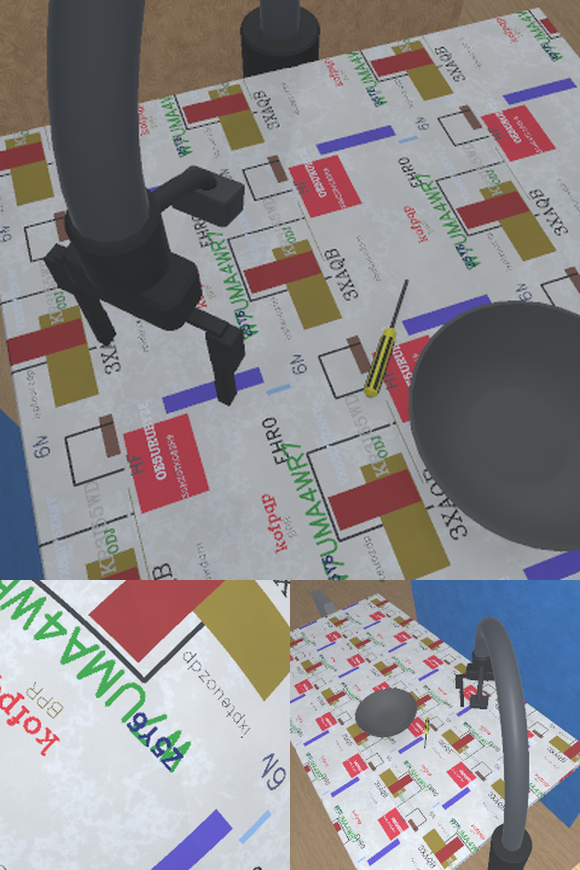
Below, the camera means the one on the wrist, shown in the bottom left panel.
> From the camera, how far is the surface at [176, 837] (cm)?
about 13.3 centimetres
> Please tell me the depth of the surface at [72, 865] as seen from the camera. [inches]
about 4.9 inches
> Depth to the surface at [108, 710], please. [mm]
about 119 millimetres
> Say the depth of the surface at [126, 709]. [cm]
about 12.1 centimetres
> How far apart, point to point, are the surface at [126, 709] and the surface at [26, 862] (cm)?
about 7.8 centimetres
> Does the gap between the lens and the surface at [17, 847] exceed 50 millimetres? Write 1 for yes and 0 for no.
1
